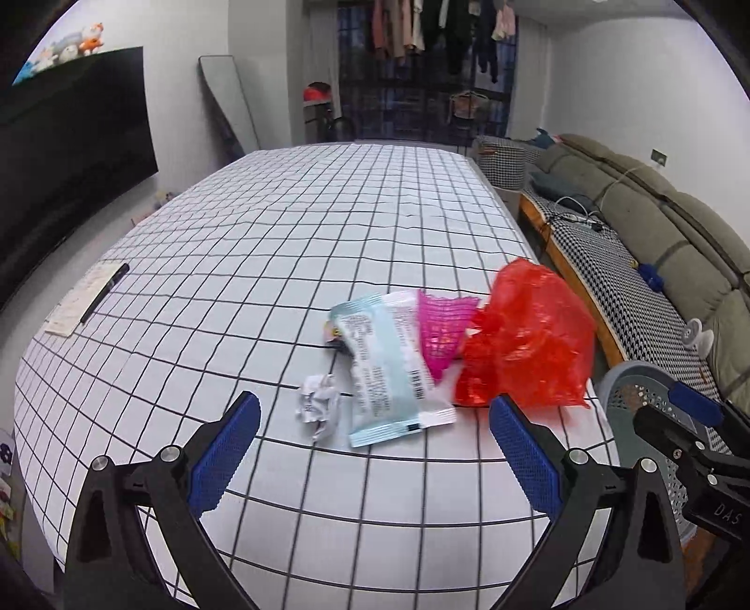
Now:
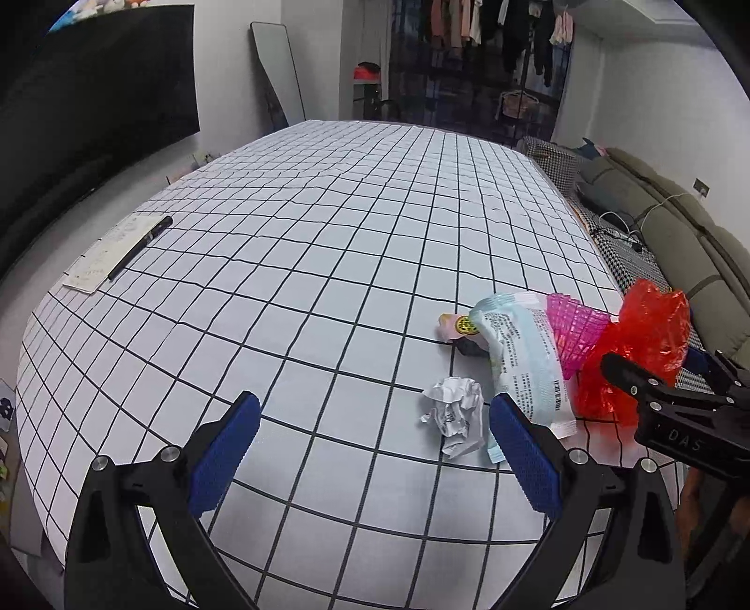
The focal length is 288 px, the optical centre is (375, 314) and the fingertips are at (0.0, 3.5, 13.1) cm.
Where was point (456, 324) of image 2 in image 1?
[332, 328]
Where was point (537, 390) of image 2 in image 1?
[392, 380]
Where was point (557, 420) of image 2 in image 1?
[426, 408]
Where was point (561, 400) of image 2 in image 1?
[424, 389]
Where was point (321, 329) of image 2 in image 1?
[231, 346]
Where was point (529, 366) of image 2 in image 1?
[382, 358]
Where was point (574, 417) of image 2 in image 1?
[451, 405]
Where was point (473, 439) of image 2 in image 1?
[330, 425]
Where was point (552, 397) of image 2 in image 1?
[410, 386]
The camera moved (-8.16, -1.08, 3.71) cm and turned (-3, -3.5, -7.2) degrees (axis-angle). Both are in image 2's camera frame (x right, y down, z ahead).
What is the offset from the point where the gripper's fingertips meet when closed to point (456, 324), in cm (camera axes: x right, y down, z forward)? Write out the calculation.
In image 1: (332, 328)
Lens distortion: small
With the camera's turn undone = (332, 328) rotated by (3, 3.5, 7.2) degrees = (349, 309)
Parallax in x = 349 - 456 = -107 px
Pixels from centre = 349 - 375 = -26 px
Depth = (focal length · move right - pixels from centre · move ahead) / parallax = (288 · (-8.16) - (-26) · 3.71) / (-107) = (-2350.08 - (-96.46)) / (-107) = -2253.62 / (-107) = 21.1 cm
Right of the camera ≈ 6.1 cm
Down from the camera ≈ 0.7 cm
Offset = (right, down, depth) - fingertips = (6.1, 0.7, 21.1) - (0.0, 3.5, 13.1) = (6.1, -2.8, 8.0) cm
Would closing now pinch that exact spot? no
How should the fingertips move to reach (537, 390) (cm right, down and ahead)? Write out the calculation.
In image 1: (392, 380)
Lens distortion: too large to triangulate
Depth ≈ 15.1 cm
Right of the camera ≈ 9.8 cm
Down from the camera ≈ 4.6 cm
Offset = (right, down, depth) - fingertips = (9.8, 4.6, 15.1) - (0.0, 3.5, 13.1) = (9.8, 1.1, 2.0) cm
Would closing now pinch that exact spot? no
